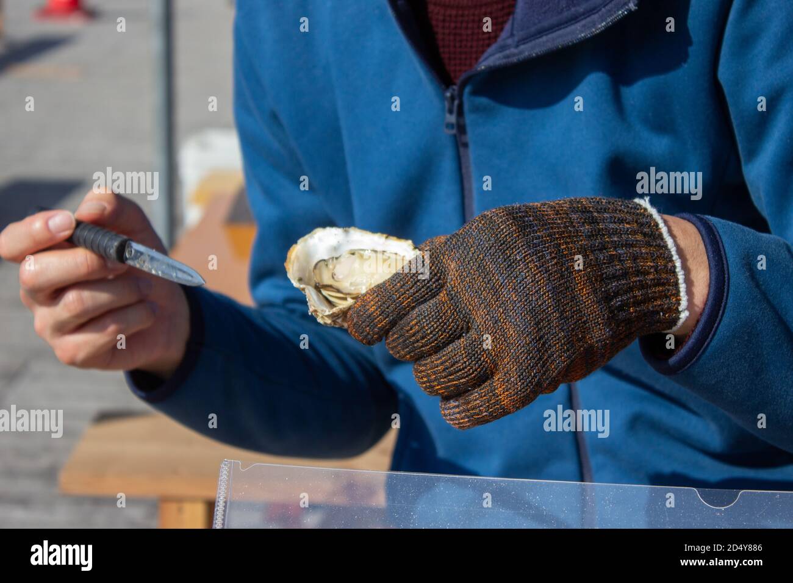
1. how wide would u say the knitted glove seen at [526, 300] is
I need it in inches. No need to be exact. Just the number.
5
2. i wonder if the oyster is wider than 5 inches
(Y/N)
N.
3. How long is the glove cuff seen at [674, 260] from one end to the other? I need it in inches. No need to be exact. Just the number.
3
